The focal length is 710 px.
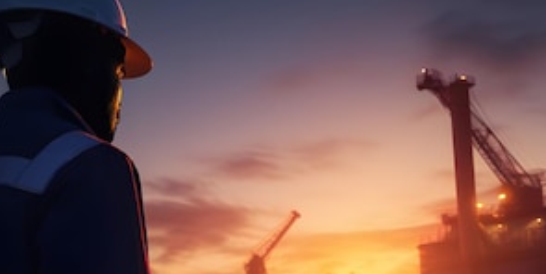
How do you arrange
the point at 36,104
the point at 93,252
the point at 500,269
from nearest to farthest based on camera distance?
the point at 93,252
the point at 36,104
the point at 500,269

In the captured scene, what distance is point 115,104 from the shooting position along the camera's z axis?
2066 mm

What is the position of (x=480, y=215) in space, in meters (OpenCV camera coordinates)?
(15.41, 5.96, 54.27)

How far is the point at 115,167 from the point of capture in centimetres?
161

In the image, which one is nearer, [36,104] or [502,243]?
[36,104]

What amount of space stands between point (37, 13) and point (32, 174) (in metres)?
0.61

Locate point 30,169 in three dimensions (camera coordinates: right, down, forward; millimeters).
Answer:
(-555, 73, 1585)

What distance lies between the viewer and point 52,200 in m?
1.56

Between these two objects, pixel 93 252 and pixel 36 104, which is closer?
pixel 93 252

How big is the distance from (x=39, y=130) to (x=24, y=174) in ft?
0.48

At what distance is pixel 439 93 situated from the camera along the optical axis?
5574 centimetres

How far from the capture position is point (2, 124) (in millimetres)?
1777

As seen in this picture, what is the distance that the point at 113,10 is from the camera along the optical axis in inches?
80.6

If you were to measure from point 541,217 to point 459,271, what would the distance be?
675 centimetres

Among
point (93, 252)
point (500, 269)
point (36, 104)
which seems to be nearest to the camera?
point (93, 252)

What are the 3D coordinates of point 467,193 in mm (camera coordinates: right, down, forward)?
(14049, 4180, 52857)

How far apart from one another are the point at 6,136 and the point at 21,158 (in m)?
0.12

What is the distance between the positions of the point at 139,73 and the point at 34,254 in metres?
1.04

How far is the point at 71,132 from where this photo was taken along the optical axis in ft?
5.40

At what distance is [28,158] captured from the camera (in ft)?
5.29

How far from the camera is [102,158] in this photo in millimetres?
1593

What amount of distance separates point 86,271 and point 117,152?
1.02 feet

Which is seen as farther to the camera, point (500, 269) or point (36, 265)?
point (500, 269)
